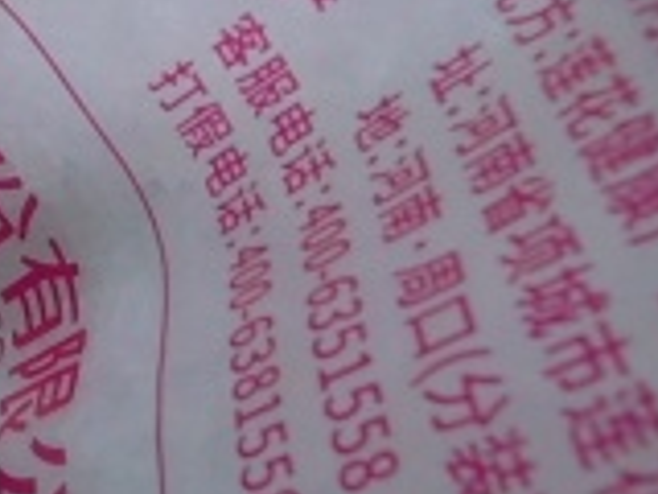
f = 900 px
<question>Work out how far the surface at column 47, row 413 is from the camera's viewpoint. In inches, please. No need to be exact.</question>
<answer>about 3 in</answer>
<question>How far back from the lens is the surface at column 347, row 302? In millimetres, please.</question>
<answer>about 62 mm</answer>
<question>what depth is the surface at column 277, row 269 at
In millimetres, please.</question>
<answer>about 66 mm</answer>
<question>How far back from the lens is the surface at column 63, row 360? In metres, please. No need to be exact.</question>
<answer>about 0.07 m</answer>
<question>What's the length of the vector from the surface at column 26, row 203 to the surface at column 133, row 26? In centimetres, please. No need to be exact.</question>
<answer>about 2 cm</answer>
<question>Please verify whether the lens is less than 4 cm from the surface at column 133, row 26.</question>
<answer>no</answer>
